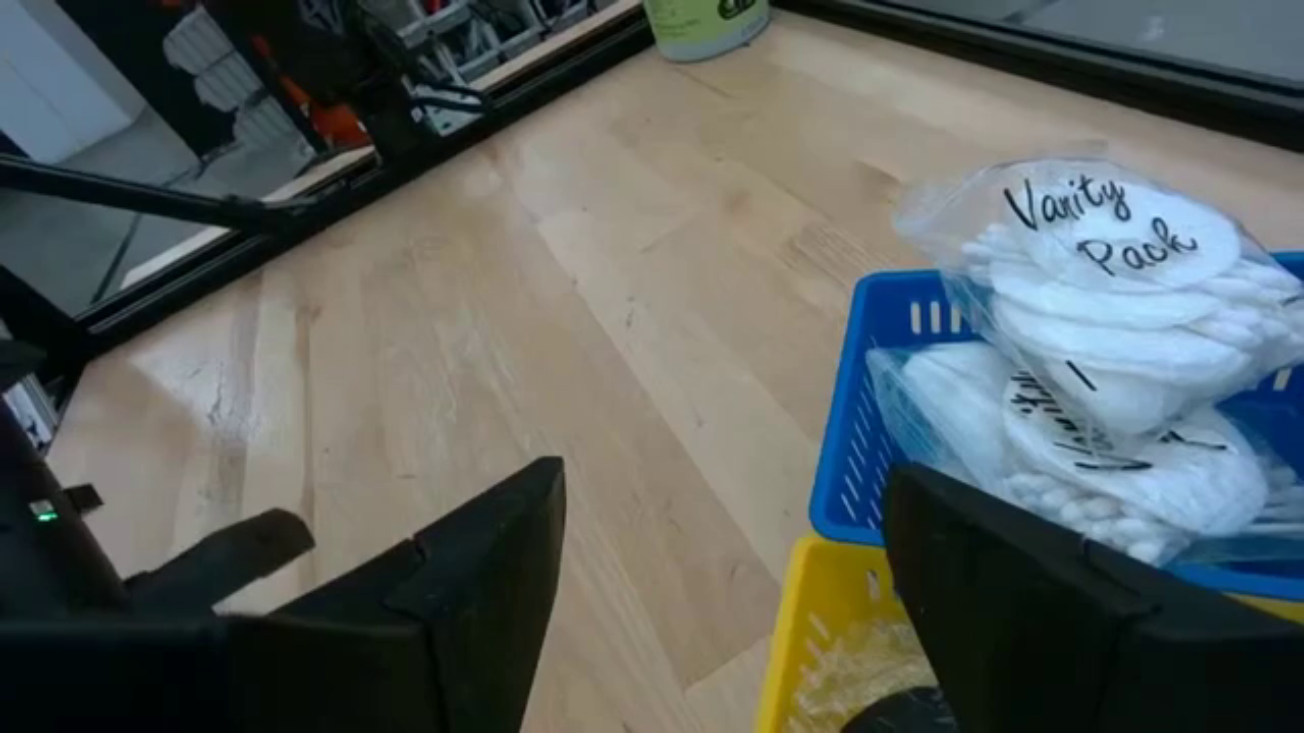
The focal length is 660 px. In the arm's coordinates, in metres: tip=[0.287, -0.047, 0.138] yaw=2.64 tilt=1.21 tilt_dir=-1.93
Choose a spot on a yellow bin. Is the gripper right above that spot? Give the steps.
Yellow bin: at (836, 609)
Going straight down, the gripper lands at: (825, 682)
Offset right in the image ~ 0.006 m
Offset up in the image ~ 0.020 m
Image right, in the arm's axes = (cos(yaw), sin(yaw)) = (cos(2.64), sin(2.64)) = (-0.877, 0.481)
Image up, in the arm's axes = (-sin(yaw), cos(yaw)) = (-0.481, -0.877)
Move = offset right * image right + offset up * image up = 0.006 * (-0.877, 0.481) + 0.020 * (-0.481, -0.877) = (-0.015, -0.015) m
Target = tip + move = (0.287, -0.047) + (-0.015, -0.015) = (0.272, -0.062) m
Distance to move = sqrt((-0.015)**2 + (-0.015)**2) = 0.021 m
Lined up (within 0.02 m)? 0.021 >= 0.02, so no
